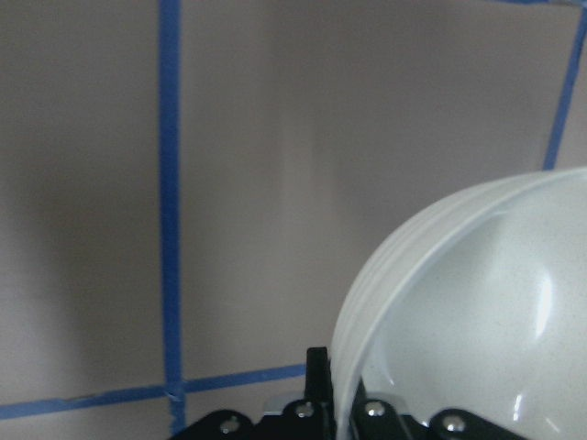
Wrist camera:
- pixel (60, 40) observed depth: 7.5 inches.
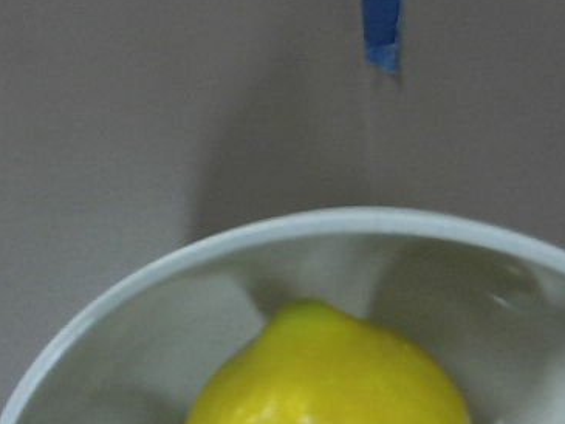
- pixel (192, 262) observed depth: 6.2 inches.
